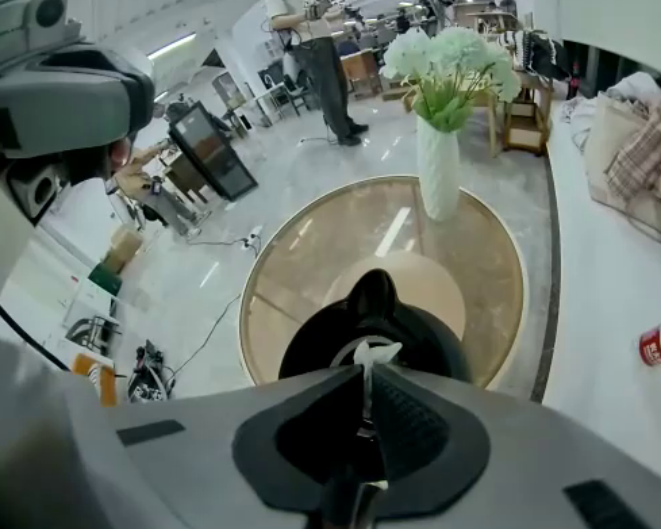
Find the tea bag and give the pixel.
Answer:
(368, 357)

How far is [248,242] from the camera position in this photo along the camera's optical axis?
1.542 meters

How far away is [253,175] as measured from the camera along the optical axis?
8.079ft

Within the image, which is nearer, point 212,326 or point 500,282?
point 500,282

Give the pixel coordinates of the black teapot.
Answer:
[318,333]

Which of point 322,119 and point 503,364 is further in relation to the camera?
point 322,119

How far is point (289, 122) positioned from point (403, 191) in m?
4.159

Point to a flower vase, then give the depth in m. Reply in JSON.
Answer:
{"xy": [439, 184], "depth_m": 0.296}

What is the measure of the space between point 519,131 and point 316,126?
8.702 feet

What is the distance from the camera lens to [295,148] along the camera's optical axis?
243.9 cm

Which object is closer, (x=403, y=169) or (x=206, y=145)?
(x=403, y=169)

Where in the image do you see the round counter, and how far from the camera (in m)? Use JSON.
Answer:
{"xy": [494, 279], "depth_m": 0.292}

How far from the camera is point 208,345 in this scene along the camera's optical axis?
3.747 feet

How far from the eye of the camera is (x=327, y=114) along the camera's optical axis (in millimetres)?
1683

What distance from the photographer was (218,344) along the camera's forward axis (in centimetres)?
111.1

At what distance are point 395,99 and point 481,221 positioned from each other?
3.068 m

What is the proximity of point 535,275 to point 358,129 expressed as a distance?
2085 mm

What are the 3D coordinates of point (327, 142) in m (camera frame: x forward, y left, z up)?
(2.124, 0.066, 1.375)

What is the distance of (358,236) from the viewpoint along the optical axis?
577mm

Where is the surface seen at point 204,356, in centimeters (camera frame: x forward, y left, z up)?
(111.0, 77.4, -54.4)

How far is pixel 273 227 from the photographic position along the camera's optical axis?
1510mm
